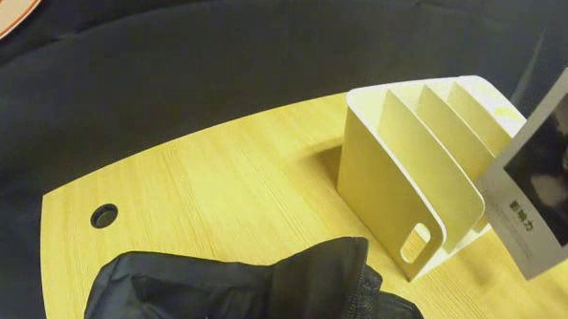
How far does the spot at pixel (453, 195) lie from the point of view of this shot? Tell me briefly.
Depth: 35.8 cm.

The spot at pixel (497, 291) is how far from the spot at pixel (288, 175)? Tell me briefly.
Looks like 42.0 cm.

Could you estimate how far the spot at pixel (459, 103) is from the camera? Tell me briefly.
About 49.7 cm from the camera.

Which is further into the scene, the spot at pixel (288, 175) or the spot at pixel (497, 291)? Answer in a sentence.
The spot at pixel (288, 175) is farther.

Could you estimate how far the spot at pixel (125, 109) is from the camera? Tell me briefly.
Depth: 50.1 cm.

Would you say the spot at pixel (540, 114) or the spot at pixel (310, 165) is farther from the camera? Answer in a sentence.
The spot at pixel (310, 165) is farther.

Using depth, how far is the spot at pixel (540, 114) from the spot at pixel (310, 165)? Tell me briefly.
About 39.6 cm, straight-line.

